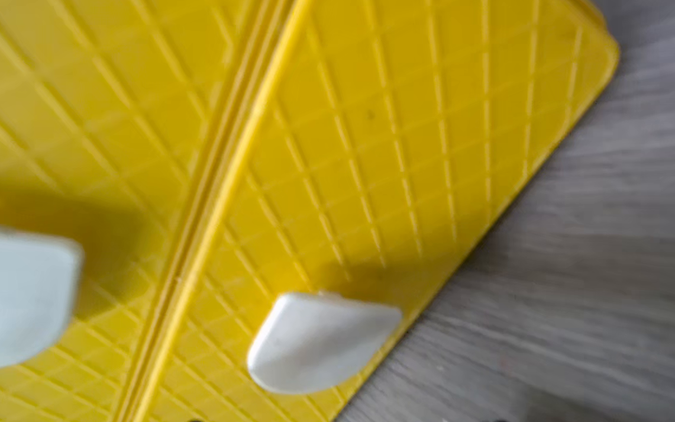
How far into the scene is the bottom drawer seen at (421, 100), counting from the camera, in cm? Looks like 7.6 cm.
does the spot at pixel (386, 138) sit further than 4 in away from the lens No.
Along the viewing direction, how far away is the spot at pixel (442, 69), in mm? I'd say 73 mm.
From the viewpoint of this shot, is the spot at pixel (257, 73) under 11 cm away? Yes.
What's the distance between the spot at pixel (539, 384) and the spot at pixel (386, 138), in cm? My estimate is 6.5 cm.
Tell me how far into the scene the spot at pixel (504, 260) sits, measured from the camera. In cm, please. The depth is 10.6 cm.
